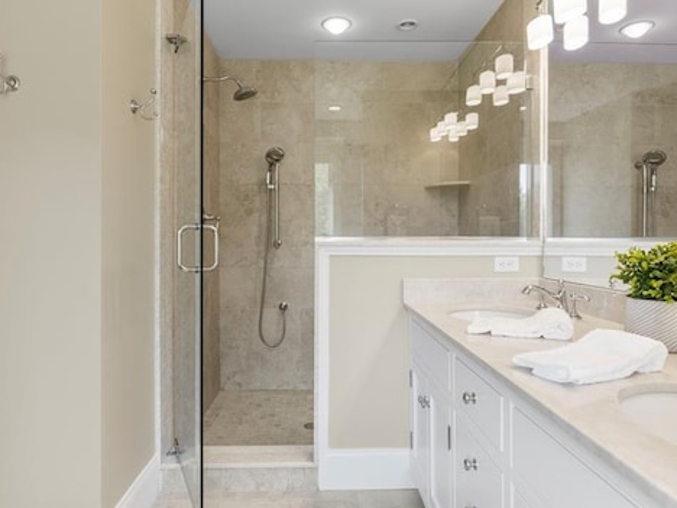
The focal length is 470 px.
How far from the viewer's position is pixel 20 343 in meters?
1.70

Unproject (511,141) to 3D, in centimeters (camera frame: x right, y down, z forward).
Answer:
(92, -60, 251)

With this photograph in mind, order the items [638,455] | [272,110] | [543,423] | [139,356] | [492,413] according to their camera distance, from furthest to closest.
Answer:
1. [272,110]
2. [139,356]
3. [492,413]
4. [543,423]
5. [638,455]

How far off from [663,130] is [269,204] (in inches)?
106

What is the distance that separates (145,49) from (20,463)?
1.78 metres

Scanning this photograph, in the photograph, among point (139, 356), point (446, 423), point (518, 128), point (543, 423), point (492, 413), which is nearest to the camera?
point (543, 423)

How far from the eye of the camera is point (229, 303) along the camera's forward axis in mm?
3702

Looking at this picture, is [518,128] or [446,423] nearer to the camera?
[446,423]

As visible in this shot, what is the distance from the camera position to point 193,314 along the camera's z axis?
2269 millimetres

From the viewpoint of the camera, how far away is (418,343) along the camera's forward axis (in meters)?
2.04

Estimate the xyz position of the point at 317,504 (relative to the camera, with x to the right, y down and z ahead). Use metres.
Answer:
(-0.10, 1.14, 2.17)

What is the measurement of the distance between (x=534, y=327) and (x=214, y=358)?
2.67 m

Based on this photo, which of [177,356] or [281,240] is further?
[281,240]

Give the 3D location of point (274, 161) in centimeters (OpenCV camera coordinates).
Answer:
(-50, -72, 362)

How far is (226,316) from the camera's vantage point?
370 centimetres

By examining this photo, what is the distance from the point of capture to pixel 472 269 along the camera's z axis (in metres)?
2.31

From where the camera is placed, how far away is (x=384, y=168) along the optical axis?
271cm

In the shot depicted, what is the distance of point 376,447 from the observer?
230 cm

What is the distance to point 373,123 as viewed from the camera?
275 centimetres

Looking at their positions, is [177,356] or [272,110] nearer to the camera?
[177,356]

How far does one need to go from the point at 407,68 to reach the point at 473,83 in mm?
393

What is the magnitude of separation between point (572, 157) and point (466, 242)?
589mm

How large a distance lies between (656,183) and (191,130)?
5.96 ft
